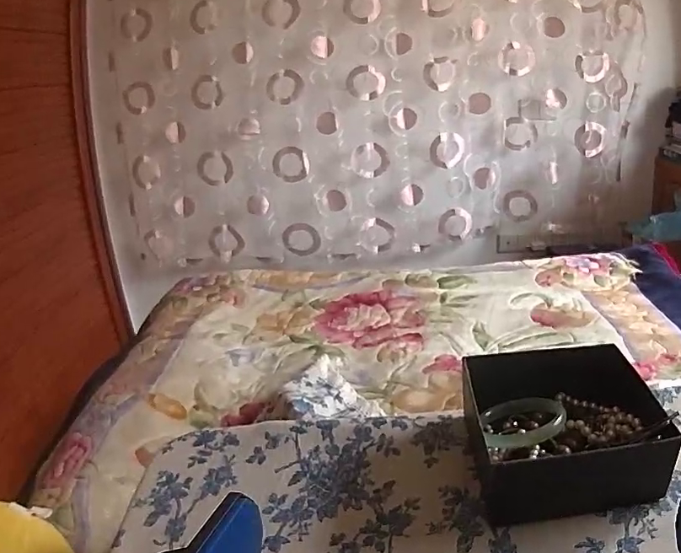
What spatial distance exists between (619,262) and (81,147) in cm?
151.2

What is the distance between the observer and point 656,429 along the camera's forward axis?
279 millimetres

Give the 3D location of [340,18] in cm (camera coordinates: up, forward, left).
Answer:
(102.5, 190.0, 5.5)

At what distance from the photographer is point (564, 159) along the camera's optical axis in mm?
2015

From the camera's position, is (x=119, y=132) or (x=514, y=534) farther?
(x=119, y=132)

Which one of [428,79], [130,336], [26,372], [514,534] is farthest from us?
[428,79]

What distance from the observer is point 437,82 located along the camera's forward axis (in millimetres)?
1969

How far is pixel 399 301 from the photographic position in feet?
4.316

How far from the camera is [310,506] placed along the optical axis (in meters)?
0.336

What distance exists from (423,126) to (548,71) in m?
0.569

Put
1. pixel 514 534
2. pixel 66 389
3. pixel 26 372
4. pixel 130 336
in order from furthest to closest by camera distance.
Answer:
pixel 130 336
pixel 66 389
pixel 26 372
pixel 514 534

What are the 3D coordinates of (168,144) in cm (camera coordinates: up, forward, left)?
(56.5, 208.8, 74.9)

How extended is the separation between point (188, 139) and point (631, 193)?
6.344 ft

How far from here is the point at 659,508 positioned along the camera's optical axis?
0.268 meters

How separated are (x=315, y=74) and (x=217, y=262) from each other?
0.888 m

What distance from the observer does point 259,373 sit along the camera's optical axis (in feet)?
3.500

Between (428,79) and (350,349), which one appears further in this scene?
(428,79)

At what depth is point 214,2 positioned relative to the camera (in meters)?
1.887

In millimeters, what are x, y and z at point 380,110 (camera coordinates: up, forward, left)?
(672, 2023, -135)

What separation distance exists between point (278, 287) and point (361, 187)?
2.672 ft

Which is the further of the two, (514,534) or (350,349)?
(350,349)

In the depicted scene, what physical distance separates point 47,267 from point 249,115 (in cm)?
123.1

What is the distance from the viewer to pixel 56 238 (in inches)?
41.45
